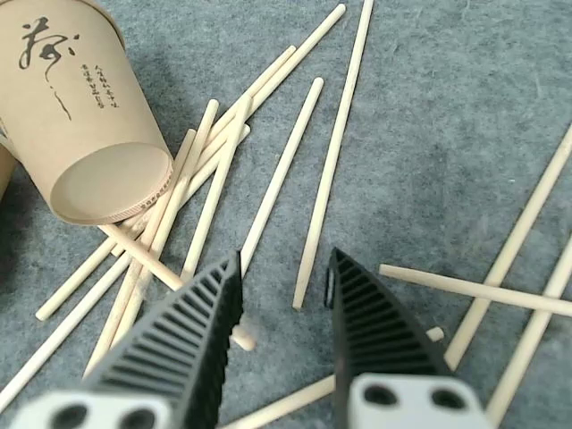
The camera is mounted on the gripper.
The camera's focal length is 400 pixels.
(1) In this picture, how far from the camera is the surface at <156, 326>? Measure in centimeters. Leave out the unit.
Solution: 9.8
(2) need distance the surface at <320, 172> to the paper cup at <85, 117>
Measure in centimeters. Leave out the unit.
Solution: 10.7
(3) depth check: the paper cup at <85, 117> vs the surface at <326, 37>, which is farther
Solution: surface at <326, 37>
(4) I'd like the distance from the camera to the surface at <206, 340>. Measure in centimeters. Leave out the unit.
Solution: 9.2
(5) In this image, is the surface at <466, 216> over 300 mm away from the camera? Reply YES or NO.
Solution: NO
